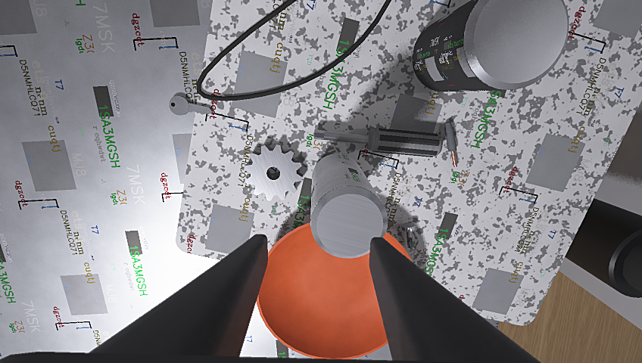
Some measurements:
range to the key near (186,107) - 32 centimetres
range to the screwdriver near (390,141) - 32 centimetres
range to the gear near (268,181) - 33 centimetres
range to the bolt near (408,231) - 35 centimetres
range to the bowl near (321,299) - 38 centimetres
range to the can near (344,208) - 21 centimetres
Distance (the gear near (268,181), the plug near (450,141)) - 19 centimetres
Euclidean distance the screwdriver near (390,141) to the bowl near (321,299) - 20 centimetres
